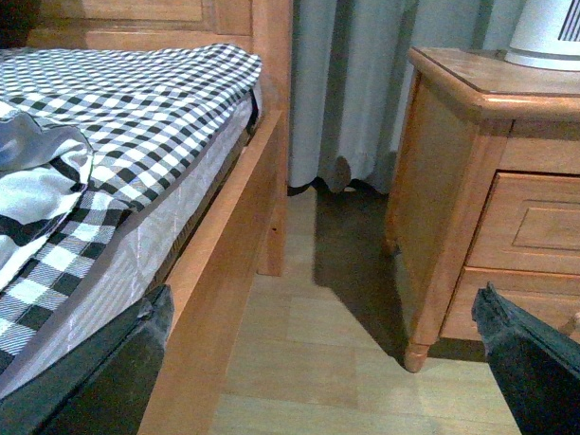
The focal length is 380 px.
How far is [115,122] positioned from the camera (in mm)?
299

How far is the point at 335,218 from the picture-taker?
1098 millimetres

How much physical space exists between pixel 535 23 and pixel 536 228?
31.2 centimetres

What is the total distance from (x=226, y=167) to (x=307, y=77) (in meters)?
0.619

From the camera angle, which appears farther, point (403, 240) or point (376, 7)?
point (376, 7)

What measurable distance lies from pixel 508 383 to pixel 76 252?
173 mm

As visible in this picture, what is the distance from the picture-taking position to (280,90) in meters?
0.646

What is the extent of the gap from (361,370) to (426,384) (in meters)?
0.112

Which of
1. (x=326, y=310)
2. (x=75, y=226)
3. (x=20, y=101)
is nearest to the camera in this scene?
(x=75, y=226)

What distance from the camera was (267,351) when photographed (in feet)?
2.278

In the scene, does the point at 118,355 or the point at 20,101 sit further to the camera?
the point at 20,101

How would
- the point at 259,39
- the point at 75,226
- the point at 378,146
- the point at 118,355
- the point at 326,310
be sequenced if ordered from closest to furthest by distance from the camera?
the point at 118,355, the point at 75,226, the point at 259,39, the point at 326,310, the point at 378,146

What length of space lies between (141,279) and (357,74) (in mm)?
883

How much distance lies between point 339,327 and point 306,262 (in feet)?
0.688

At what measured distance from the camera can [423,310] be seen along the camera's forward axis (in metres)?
0.581

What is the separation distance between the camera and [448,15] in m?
0.878

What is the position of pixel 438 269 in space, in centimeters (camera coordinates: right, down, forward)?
(21.0, 7.4, 53.4)

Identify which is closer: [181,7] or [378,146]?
[181,7]

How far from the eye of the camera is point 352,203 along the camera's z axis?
1177 millimetres

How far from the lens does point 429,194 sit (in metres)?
0.589

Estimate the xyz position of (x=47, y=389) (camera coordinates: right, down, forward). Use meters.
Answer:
(-0.042, 0.030, 0.064)

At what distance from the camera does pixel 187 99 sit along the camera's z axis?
370 mm

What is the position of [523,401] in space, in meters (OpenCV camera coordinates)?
(0.052, 0.041, 0.083)
